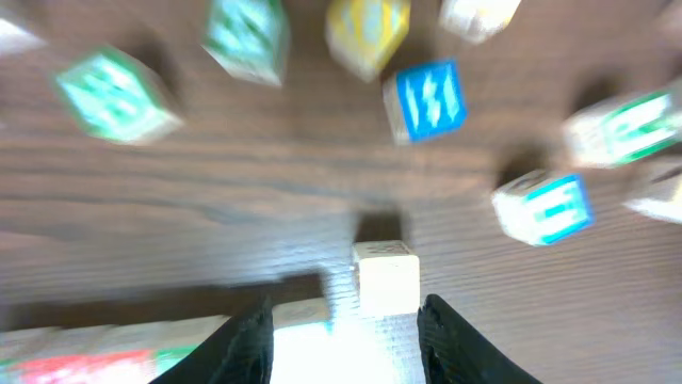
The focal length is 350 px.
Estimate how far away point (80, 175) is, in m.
0.186
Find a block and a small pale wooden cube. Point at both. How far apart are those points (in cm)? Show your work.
Block: pixel (540, 203), depth ~ 18.4 cm
Small pale wooden cube: pixel (387, 262), depth ~ 17.9 cm
Gap across the image ~ 8.8 cm
Depth gap = 18.4 - 17.9 = 0.5 cm
Distance = sqrt(gap across the image**2 + depth gap**2) = sqrt(8.8**2 + 0.5**2) = 8.8 cm
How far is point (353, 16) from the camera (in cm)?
16.3
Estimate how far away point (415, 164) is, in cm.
20.6
